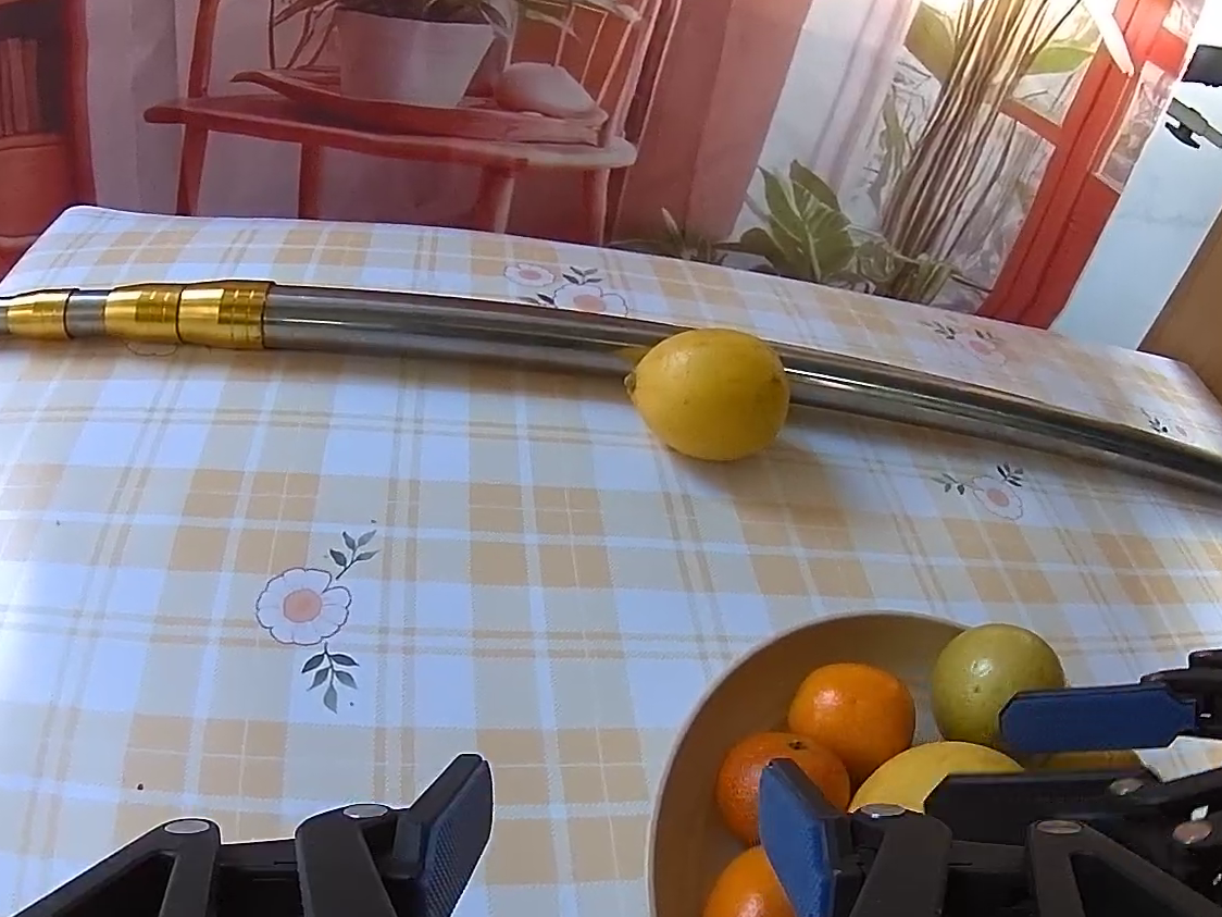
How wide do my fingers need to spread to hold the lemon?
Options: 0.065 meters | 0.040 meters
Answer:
0.065 meters
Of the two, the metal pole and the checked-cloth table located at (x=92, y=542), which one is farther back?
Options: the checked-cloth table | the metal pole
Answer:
the metal pole
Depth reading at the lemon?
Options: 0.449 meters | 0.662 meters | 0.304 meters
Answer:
0.304 meters
